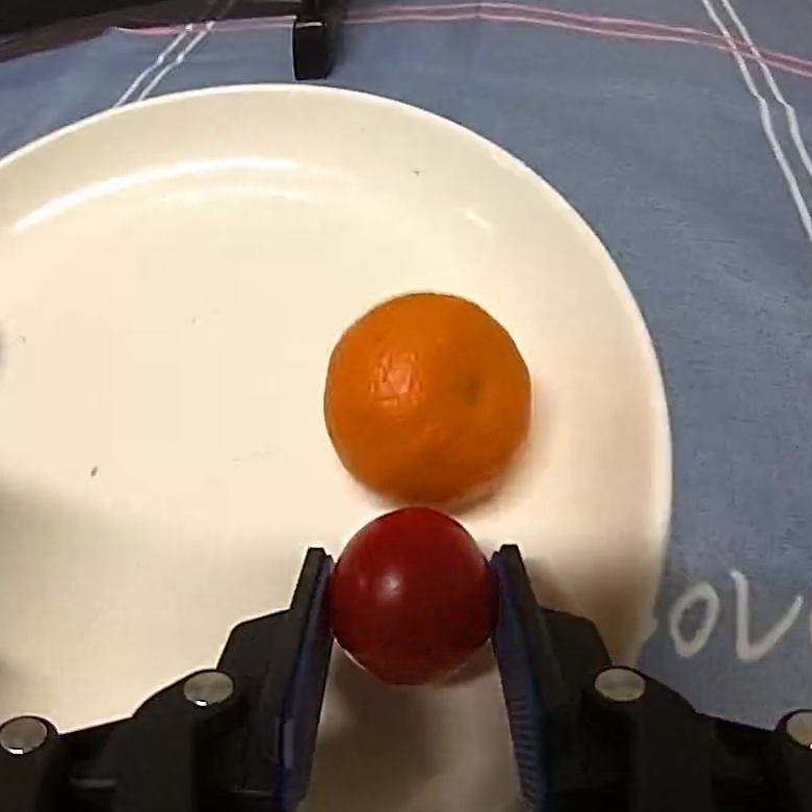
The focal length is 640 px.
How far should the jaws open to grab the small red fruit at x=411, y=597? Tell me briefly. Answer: Looks like 29 mm.
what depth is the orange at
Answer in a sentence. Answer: It's about 120 mm away.
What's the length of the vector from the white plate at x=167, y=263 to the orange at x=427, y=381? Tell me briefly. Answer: Roughly 114 mm in a straight line.
